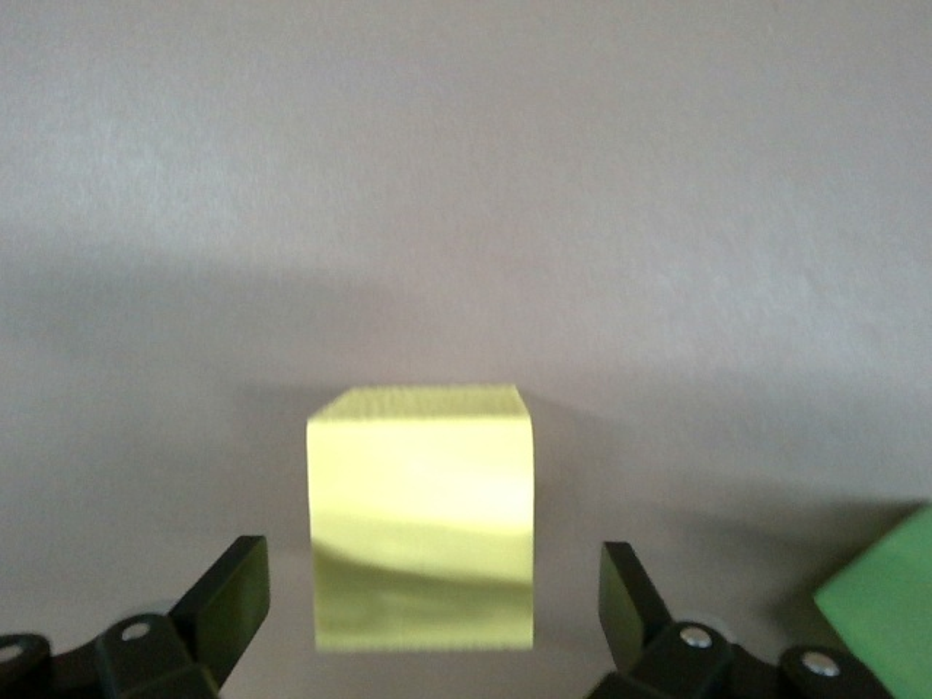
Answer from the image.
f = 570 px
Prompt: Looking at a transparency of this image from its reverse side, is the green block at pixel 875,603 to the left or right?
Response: left

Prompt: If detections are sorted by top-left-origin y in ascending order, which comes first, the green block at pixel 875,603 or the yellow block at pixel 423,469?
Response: the yellow block

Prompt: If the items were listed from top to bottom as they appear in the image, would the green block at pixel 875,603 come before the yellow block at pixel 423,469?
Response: no

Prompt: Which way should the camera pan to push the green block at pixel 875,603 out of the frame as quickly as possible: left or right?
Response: left

